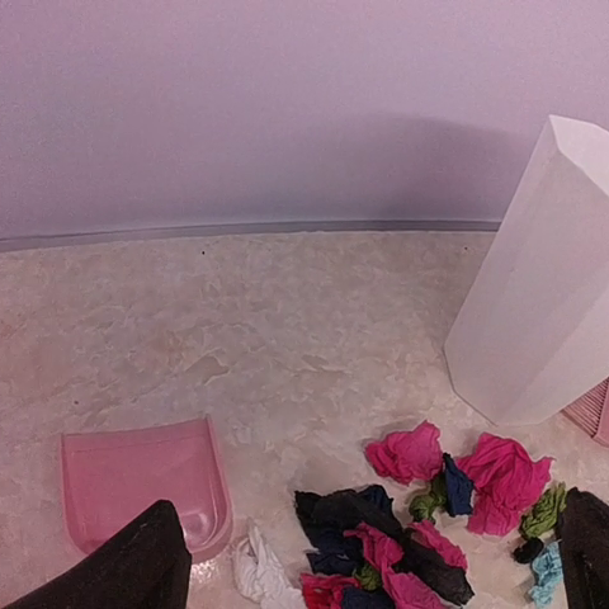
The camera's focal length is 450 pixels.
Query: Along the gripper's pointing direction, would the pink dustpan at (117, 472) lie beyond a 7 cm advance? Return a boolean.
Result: true
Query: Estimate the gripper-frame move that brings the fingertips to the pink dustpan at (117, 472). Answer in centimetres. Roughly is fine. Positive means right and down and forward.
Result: (-22, 19, 17)
